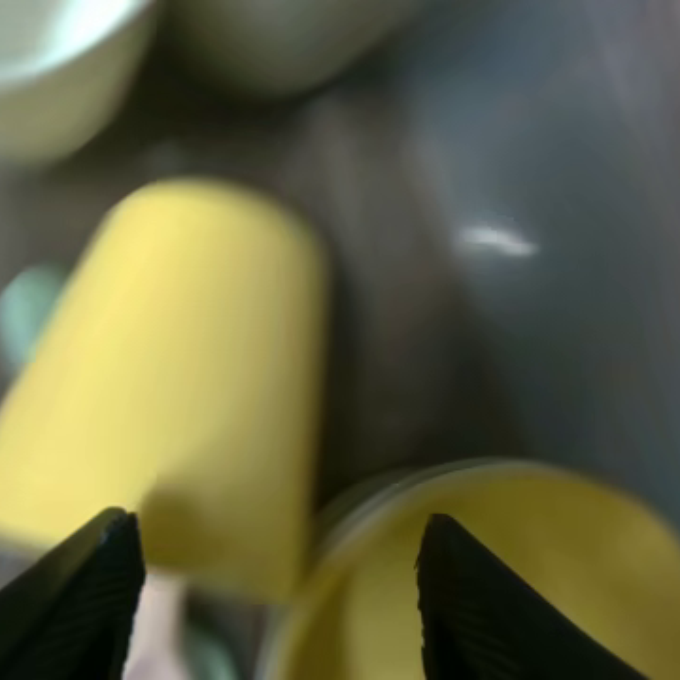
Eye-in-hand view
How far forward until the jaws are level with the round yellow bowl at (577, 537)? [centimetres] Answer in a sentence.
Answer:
In the gripper's forward direction, the gap from the tips to the round yellow bowl at (577, 537) measures 3.9 cm.
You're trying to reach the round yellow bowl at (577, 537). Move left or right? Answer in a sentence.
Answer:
The round yellow bowl at (577, 537) lies to the gripper's right.
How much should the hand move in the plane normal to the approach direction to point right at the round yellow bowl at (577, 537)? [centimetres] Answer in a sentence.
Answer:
The in-plane displacement from the gripper axis to the round yellow bowl at (577, 537) amounts to 7.1 cm to the right and 3.0 cm down.
